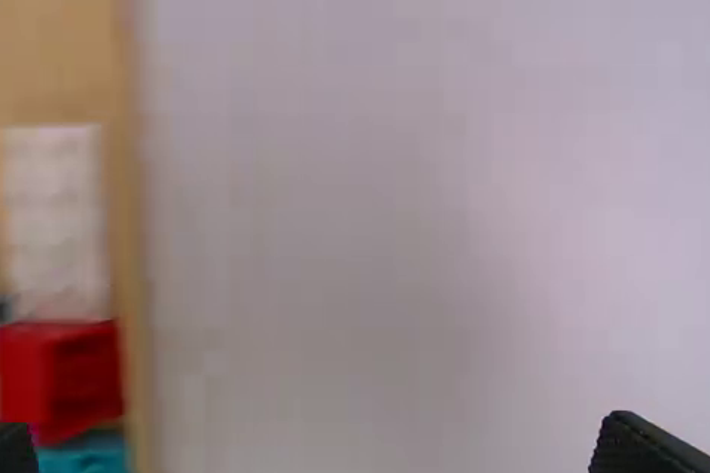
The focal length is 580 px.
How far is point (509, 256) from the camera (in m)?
0.177
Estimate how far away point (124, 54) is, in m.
0.185
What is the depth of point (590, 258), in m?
0.174
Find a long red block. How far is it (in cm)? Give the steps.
Pixel: (57, 369)
Edge pixels: (57, 323), (61, 440)
Span in the image = √((61 − 57)² + (440 − 323)²) = 117 px
True span ≈ 3.5 cm
Distance = focal length × true span / span in the image = 580 × 3.5 / 117 = 17.4 cm
